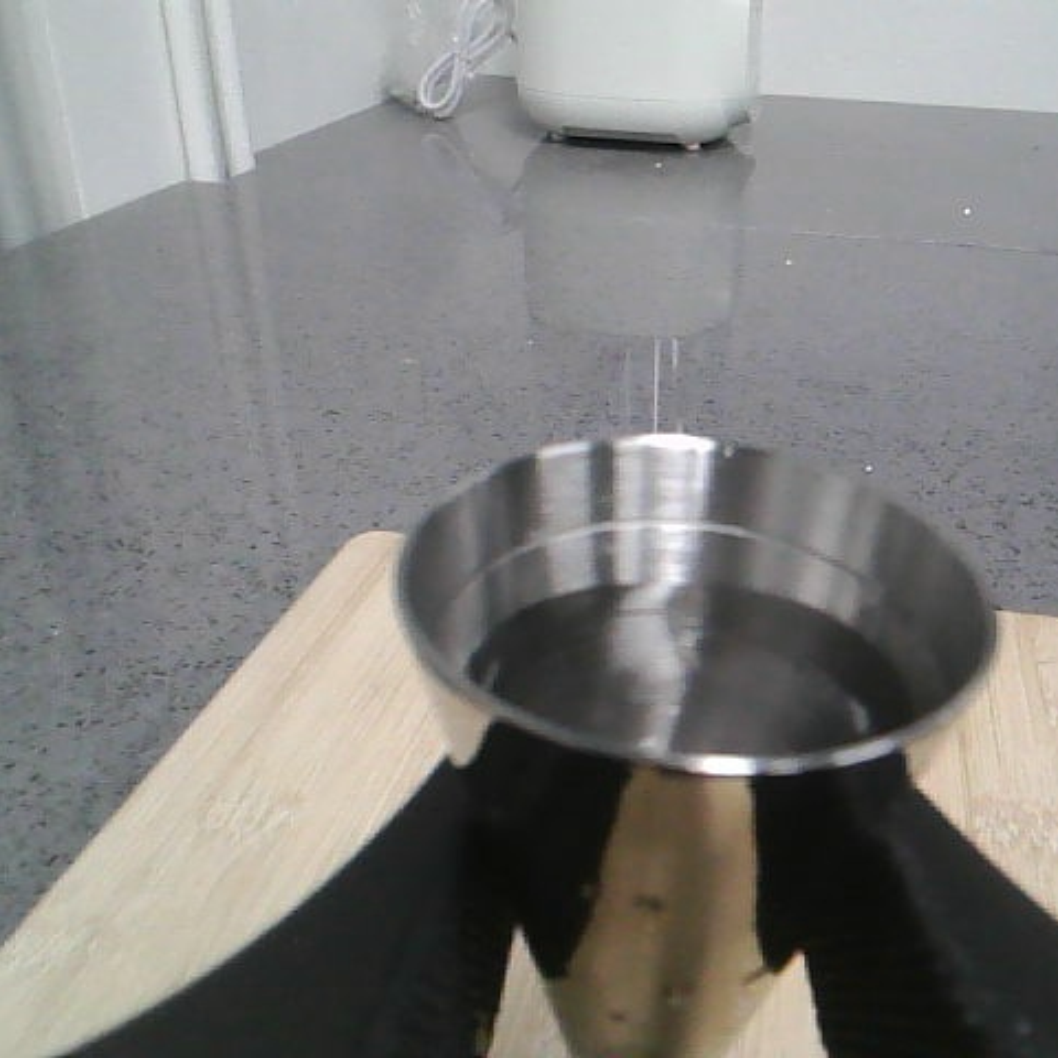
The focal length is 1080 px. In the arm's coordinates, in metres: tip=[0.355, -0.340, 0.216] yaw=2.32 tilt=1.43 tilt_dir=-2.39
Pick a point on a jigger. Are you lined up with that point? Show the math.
Jigger: at (671, 629)
Spot straight below the gripper: (665, 794)
Error right in the picture ≈ 0.000 m
Error up in the picture ≈ 0.006 m
Picture right, in the arm's axes = (cos(yaw), sin(yaw)) = (cos(2.32), sin(2.32)) = (-0.681, 0.732)
Picture up, in the arm's axes = (-sin(yaw), cos(yaw)) = (-0.732, -0.681)
Move = error right × picture right + error up × picture up = 0.000 × (-0.681, 0.732) + 0.006 × (-0.732, -0.681) = (-0.004, -0.004) m
New position = tip + move = (0.355, -0.340) + (-0.004, -0.004) = (0.351, -0.344) m
Length of the move = √((-0.004)² + (-0.004)²) = 0.006 m
Lined up (within 0.02 m)? 0.006 < 0.02, so yes
